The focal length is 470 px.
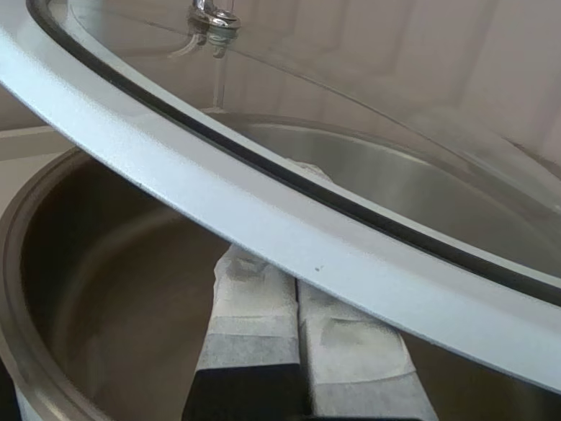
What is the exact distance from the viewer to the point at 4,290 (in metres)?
0.17

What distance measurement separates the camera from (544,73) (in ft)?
1.19

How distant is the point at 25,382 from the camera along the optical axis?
0.14 meters

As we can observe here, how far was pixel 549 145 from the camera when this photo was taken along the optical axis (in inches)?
14.47

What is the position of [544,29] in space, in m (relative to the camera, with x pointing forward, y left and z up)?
(0.358, -0.198, 0.136)

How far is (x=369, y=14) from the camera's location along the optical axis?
18.79 inches

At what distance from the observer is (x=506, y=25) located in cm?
37.8

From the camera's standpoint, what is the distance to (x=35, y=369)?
0.482ft

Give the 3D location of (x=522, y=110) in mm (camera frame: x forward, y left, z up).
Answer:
(378, -191, 79)

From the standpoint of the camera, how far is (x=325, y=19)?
1.713 feet

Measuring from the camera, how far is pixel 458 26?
409 millimetres
